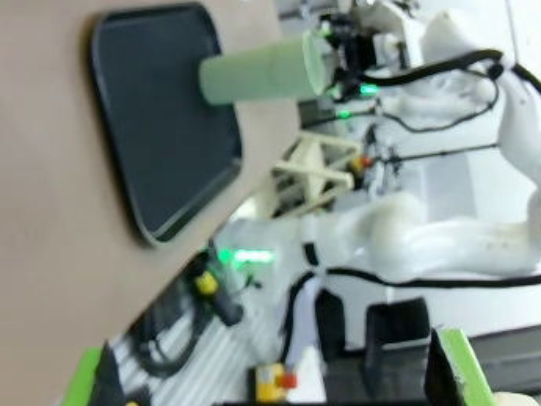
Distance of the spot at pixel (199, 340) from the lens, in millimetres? Estimated at 1046 millimetres.
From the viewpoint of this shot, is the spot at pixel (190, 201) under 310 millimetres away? no
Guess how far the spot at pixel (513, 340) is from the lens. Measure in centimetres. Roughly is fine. Its depth is about 432 centimetres.
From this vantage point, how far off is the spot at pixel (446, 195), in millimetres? About 2755 millimetres.
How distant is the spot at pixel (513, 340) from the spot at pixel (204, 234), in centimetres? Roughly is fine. About 427 centimetres apart.
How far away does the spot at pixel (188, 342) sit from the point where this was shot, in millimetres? Somewhere near 991 millimetres.
